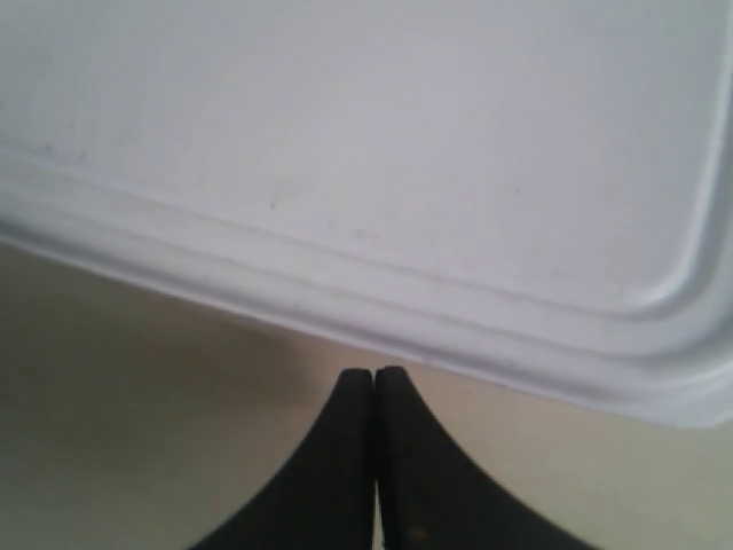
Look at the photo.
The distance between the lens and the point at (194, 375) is 15.7 centimeters.
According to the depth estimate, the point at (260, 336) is 15.9 centimeters from the camera.
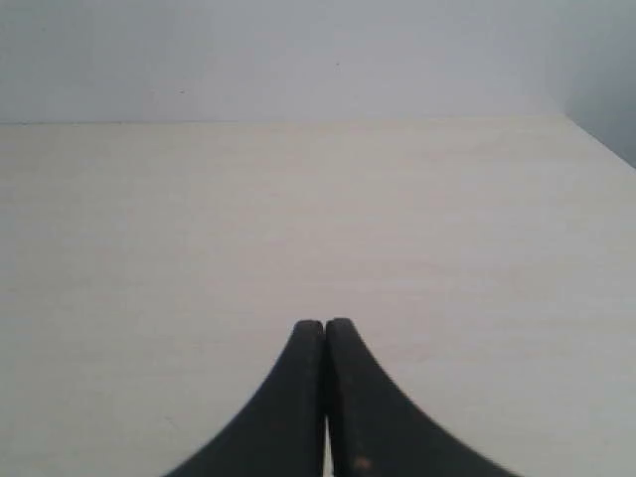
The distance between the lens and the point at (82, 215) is 49.1 centimeters.
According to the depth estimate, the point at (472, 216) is 50.1 centimeters from the camera.
